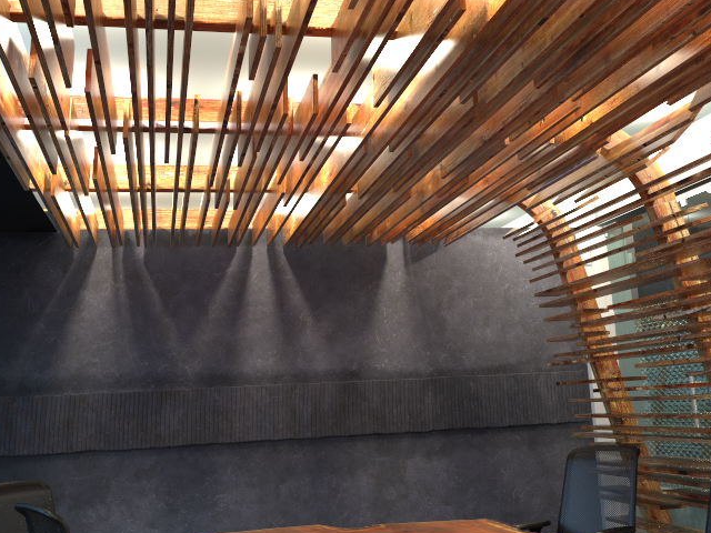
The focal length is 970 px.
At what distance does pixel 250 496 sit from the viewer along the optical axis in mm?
8653

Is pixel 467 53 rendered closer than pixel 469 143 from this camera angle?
Yes

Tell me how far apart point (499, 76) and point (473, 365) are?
500 centimetres

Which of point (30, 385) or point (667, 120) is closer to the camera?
point (667, 120)

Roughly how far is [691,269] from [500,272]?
3.63 metres

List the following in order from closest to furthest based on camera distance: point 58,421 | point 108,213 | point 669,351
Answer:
point 669,351
point 108,213
point 58,421

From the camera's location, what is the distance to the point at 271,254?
8945 millimetres

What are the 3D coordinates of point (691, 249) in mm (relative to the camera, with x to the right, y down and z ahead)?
(1919, -88, 5524)

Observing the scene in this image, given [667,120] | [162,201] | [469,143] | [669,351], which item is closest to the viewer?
[667,120]

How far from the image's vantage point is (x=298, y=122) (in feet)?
17.4

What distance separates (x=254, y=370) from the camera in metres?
8.78

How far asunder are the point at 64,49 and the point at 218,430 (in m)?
5.23

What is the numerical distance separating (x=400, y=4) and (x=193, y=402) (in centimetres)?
576

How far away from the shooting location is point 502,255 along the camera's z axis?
9340 millimetres

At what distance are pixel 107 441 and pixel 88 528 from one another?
0.65 m

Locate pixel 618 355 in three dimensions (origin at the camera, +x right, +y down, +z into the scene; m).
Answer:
(1.80, 0.61, 6.77)

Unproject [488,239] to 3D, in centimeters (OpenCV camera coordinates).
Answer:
(126, -25, 934)

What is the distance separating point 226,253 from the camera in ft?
29.1

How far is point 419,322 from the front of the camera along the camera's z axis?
911 centimetres

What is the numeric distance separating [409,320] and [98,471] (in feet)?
9.33

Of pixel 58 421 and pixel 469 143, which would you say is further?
pixel 58 421

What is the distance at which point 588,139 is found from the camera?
222 inches

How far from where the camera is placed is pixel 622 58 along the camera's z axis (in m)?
4.11
